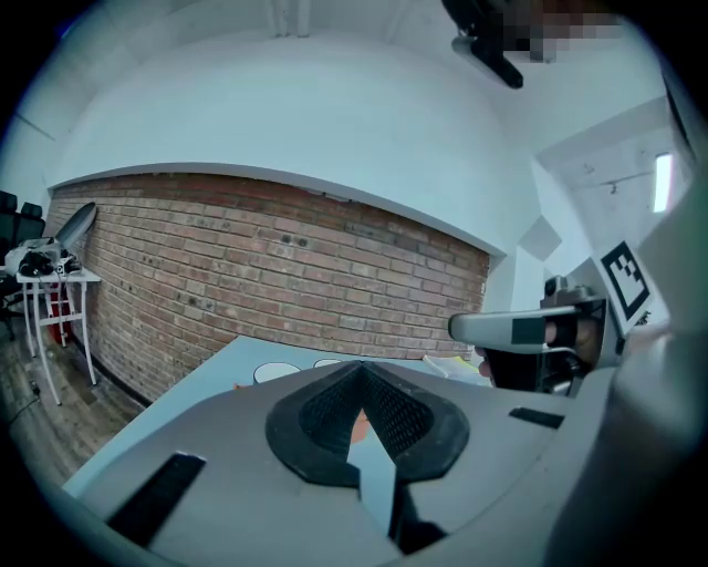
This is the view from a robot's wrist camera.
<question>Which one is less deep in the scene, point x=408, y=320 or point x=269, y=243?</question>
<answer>Point x=269, y=243</answer>
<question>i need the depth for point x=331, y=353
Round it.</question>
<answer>68 centimetres</answer>
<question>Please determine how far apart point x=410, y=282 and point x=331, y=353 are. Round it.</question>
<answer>48 centimetres</answer>
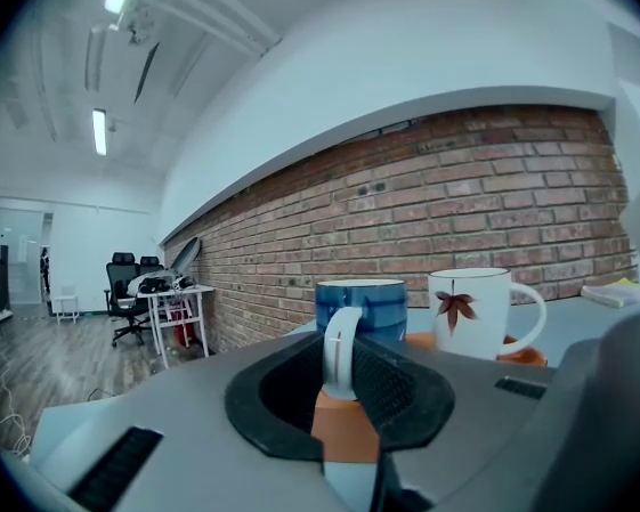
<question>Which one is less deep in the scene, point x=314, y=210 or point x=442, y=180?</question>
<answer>Point x=442, y=180</answer>
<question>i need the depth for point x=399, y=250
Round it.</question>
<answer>54 centimetres</answer>
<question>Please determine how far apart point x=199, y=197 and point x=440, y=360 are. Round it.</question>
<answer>174 centimetres</answer>
